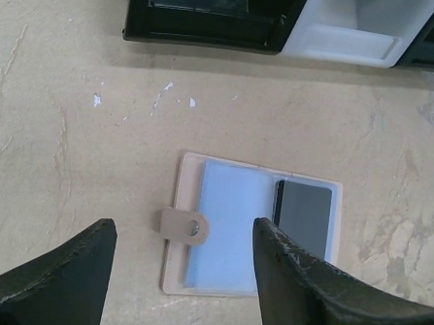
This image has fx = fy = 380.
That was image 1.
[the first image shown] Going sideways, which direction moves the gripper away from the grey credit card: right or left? left
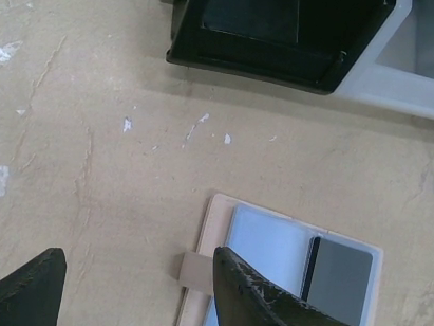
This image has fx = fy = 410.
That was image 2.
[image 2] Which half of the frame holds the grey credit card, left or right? right
